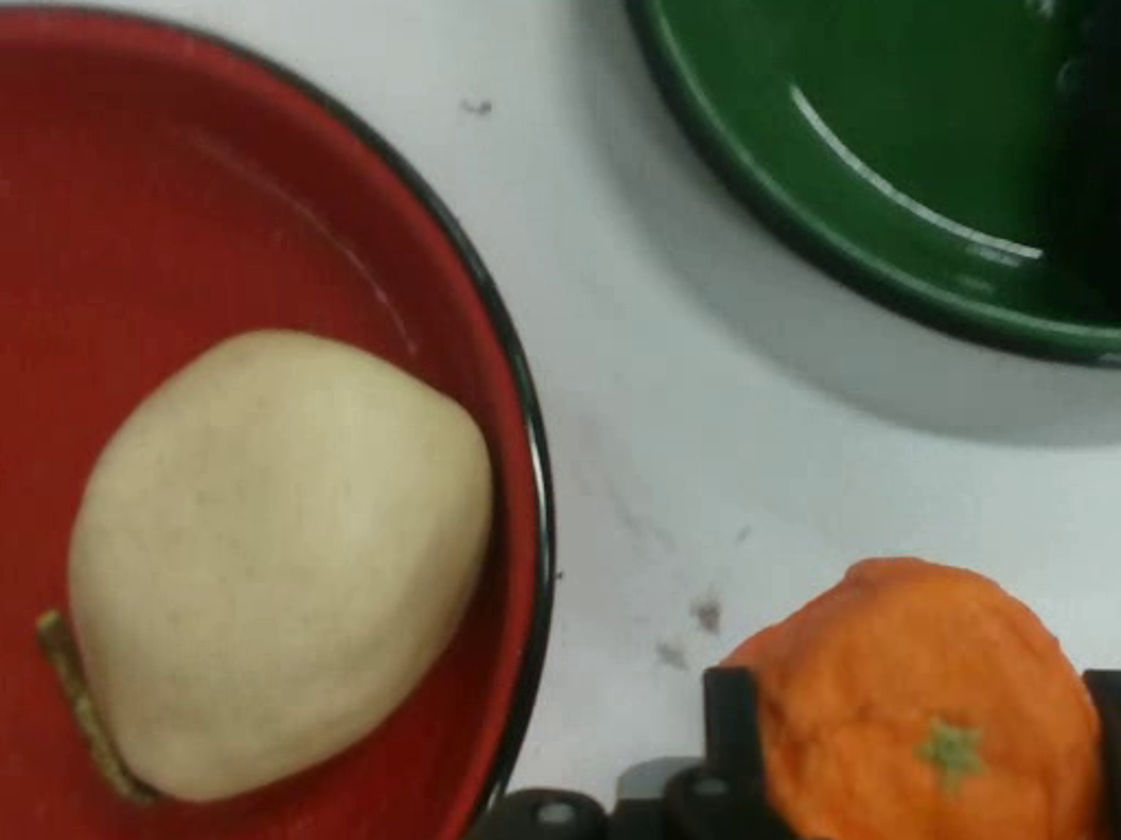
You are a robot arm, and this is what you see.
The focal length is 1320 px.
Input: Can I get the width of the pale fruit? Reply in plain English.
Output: About 67 millimeters across.
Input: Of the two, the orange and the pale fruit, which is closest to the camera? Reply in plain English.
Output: Pretty sure it's the orange.
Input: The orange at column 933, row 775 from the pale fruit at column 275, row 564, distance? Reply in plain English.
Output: Close to 122 millimeters.
